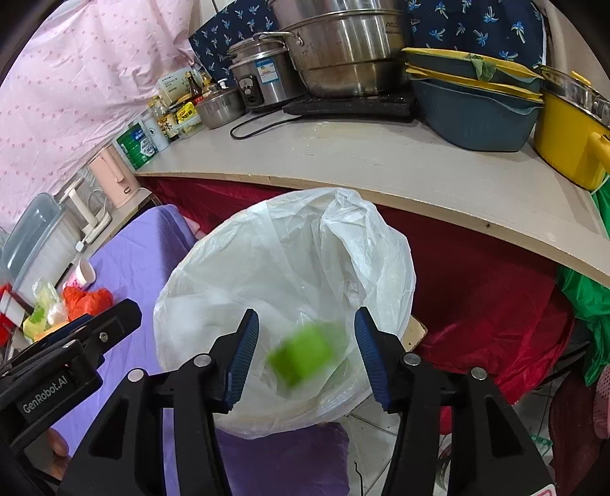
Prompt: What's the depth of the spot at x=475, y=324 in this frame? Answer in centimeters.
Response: about 39.1cm

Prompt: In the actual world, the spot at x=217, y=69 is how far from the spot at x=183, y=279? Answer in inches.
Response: about 46.5in

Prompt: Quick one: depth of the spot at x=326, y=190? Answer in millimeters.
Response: about 248mm

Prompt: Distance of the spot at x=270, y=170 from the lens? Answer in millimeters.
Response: about 329mm

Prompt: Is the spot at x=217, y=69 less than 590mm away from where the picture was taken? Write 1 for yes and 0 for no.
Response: 0

